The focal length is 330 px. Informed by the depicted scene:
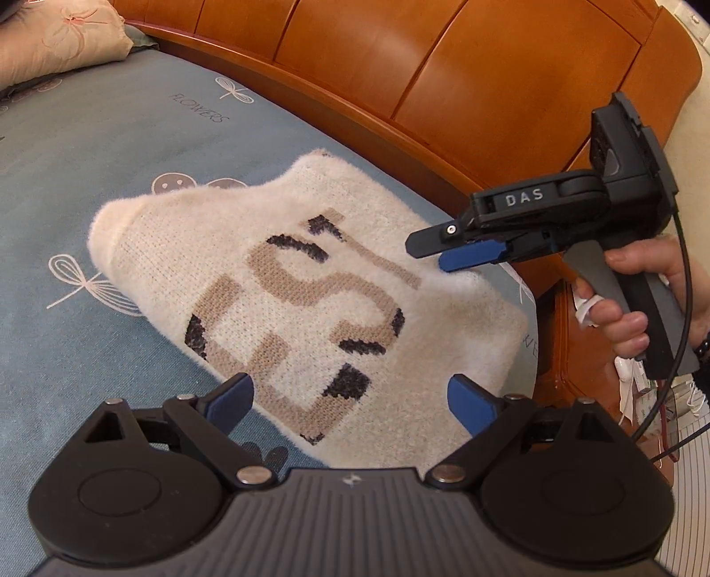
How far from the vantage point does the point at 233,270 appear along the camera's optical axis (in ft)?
0.63

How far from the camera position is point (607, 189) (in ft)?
0.44

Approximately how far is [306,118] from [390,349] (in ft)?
1.58

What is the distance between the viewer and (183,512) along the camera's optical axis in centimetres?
4.5

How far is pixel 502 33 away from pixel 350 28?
23.9 cm

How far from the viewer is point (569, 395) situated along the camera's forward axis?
0.36m

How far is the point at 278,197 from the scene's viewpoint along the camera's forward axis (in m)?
0.26

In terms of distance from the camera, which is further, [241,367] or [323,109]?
[323,109]

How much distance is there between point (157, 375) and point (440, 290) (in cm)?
22.4

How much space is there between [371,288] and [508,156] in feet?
1.18

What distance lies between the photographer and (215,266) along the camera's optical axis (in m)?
0.19

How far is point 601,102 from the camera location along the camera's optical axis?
1.000ft

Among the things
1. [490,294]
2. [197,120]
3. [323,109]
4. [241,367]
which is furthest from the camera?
[323,109]

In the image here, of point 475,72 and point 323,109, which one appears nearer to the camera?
point 475,72

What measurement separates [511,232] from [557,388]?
1.008 feet

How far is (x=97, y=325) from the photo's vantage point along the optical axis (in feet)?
0.66

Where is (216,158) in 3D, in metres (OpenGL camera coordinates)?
(-0.170, 0.178, -0.367)

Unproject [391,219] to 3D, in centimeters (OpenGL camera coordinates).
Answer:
(3.5, 7.0, -28.3)

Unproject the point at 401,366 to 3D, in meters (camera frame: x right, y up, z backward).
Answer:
(0.030, -0.041, -0.195)

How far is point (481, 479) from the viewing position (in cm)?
6.0

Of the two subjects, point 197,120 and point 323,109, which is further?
point 323,109

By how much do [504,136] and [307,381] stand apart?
0.44m

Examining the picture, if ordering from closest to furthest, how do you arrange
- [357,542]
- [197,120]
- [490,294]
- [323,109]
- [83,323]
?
[357,542], [83,323], [490,294], [197,120], [323,109]
